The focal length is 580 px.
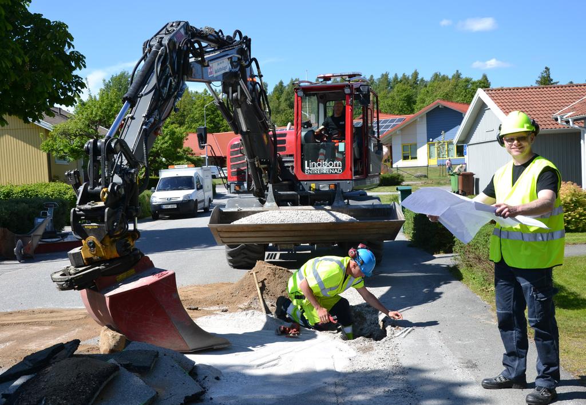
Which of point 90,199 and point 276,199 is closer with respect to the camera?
point 90,199

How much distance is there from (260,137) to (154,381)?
244 inches

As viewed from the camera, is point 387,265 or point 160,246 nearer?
point 387,265

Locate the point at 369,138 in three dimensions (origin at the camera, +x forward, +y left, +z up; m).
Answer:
(11.14, -1.46, 1.23)

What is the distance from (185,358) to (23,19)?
12.4m

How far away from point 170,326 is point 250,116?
15.6 ft

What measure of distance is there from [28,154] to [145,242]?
57.0ft

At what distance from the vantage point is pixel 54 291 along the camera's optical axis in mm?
9930

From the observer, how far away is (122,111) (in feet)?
21.1

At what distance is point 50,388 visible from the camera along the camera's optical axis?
397 cm

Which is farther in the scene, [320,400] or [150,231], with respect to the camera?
[150,231]

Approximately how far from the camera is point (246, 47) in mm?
9328

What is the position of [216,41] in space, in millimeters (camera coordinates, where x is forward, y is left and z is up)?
(8578, 1134, 2369)

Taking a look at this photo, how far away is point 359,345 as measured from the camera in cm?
621

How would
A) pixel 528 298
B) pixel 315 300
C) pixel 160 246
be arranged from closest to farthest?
pixel 528 298
pixel 315 300
pixel 160 246

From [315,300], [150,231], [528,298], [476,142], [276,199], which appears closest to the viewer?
[528,298]

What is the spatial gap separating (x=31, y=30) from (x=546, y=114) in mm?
17837

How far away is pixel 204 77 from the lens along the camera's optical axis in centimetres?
799

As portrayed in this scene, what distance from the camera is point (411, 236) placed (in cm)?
1416

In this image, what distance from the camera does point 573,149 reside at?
71.0 ft

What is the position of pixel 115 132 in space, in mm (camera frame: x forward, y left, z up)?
(6258, 1909, 750)

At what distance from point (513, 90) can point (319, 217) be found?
18686 mm

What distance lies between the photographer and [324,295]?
21.2 feet
